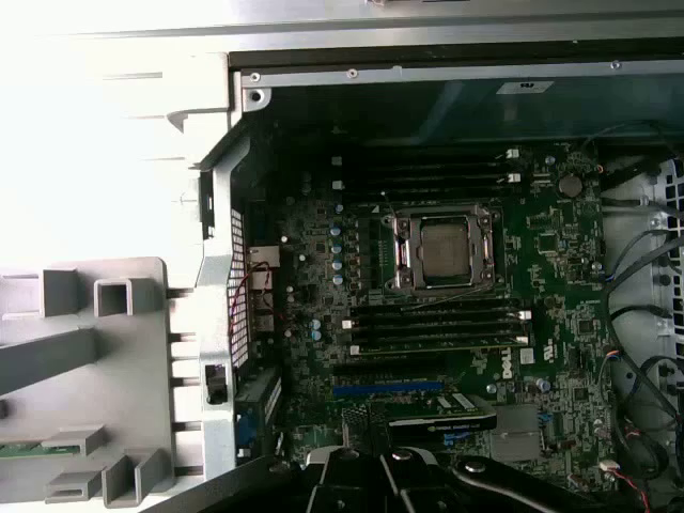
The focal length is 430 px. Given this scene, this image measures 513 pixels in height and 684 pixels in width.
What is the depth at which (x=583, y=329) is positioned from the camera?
366 mm

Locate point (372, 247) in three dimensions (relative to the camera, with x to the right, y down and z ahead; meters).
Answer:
(0.028, -0.011, 0.361)

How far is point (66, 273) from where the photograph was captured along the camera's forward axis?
1.187 ft

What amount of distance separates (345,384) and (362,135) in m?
0.201

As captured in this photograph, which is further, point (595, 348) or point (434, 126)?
point (595, 348)

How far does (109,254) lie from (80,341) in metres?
0.077

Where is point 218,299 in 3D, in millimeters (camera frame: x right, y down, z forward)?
(-64, 20, 223)

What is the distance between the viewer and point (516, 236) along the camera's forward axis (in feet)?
1.199

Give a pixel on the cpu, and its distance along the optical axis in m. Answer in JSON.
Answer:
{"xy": [444, 249], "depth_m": 0.357}

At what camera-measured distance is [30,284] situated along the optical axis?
13.78 inches

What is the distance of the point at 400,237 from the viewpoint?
360mm

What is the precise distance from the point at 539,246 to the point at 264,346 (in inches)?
9.78

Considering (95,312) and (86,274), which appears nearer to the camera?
(95,312)

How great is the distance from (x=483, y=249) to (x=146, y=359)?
310 millimetres

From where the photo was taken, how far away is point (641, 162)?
378 mm

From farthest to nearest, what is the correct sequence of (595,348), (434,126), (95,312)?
(595,348) → (95,312) → (434,126)

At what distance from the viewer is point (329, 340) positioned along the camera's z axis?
1.174ft

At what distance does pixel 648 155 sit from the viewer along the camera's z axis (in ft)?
1.239
